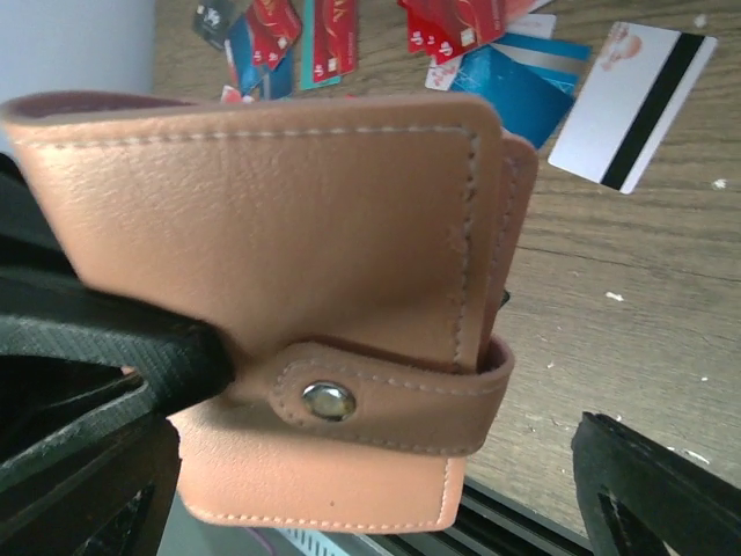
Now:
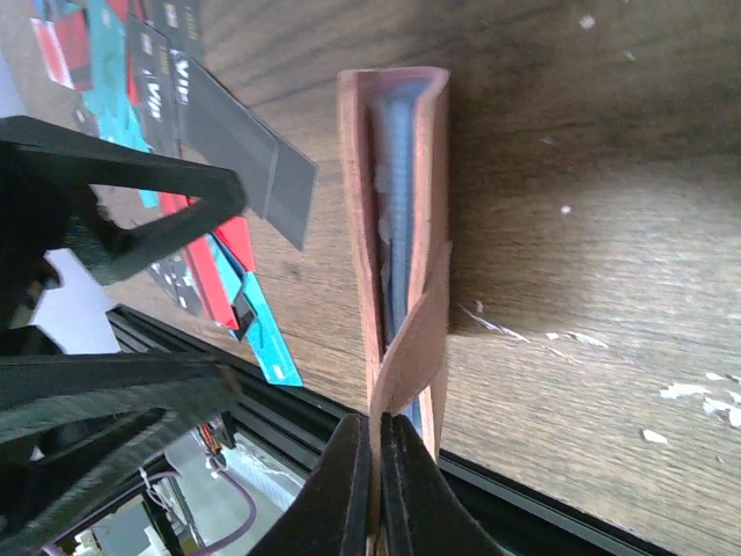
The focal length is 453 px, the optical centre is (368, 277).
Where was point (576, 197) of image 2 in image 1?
[713, 374]
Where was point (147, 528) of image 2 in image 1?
out of view
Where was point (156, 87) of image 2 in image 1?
hidden
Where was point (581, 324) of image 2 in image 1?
[694, 446]
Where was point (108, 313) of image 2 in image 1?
hidden
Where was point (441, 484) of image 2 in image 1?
on the gripper
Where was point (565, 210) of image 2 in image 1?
[703, 379]
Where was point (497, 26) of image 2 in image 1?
[691, 274]
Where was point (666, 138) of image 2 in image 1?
out of view
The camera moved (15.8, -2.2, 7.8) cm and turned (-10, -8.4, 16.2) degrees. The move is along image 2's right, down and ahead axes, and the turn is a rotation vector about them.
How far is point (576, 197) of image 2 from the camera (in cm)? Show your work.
Match in image 1: (713, 374)
Lens distortion: small
Without the rotation = (713, 374) rotated by (10, 8.4, -16.2) degrees = (834, 179)
Parallax in x = 834 - 576 = 258 px
Pixels from centre = 834 - 368 = 466 px
Depth = (focal length · move right - pixels from centre · move ahead) / parallax = (453 · 15.8 - 466 · 7.8) / 258 = (7157.4 - 3634.8) / 258 = 3522.6 / 258 = 13.7 cm
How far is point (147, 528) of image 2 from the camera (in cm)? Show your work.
Match in image 1: out of view, so can't triangulate
Depth by eye ≈ 134.6 cm
